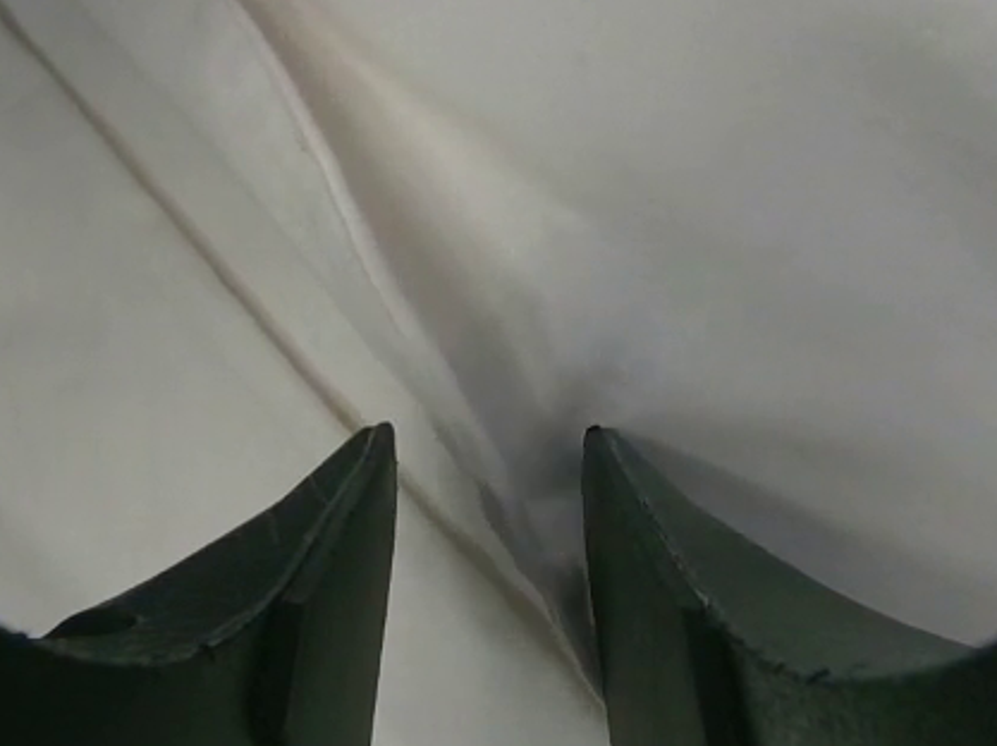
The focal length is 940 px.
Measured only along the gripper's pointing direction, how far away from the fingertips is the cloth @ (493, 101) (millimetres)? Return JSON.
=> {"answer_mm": 50}
